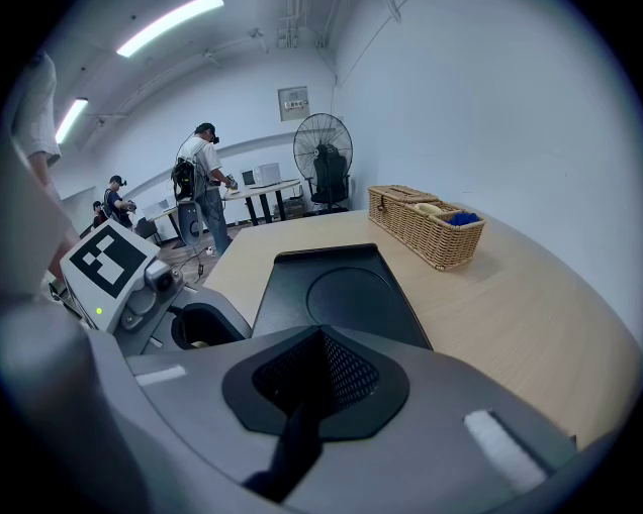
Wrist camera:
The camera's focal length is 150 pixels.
Query: Find the basket. Give the pixel, then the depth in mm. Format: JSON
Result: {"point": [429, 230], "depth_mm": 248}
